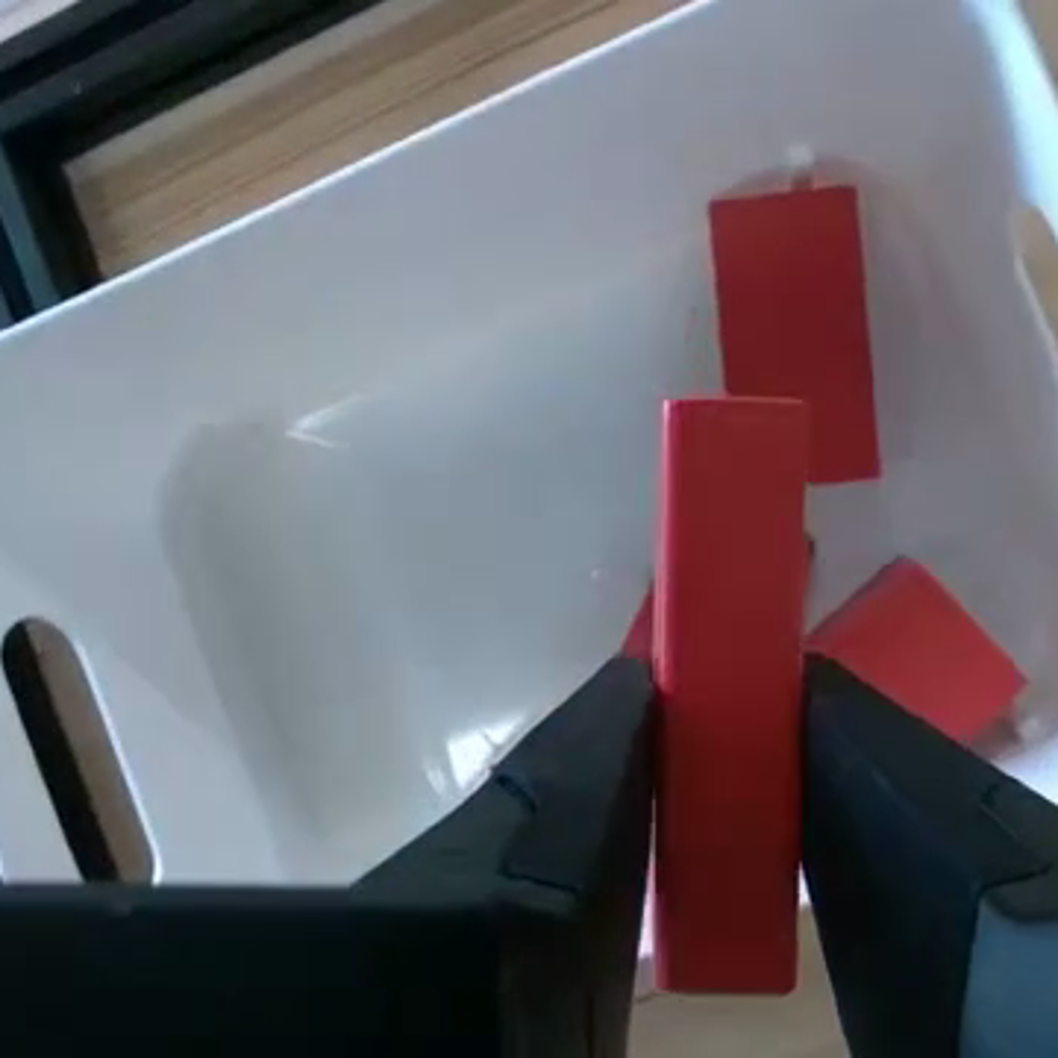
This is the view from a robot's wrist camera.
For my lab report, what is the width of the red block at (733, 545)? [inches] -> 0.5
Of the red block at (733, 545) and the white bin, which has the smaller depth? -> red block
What's the overall length of the red block at (733, 545)? [inches] -> 2.3
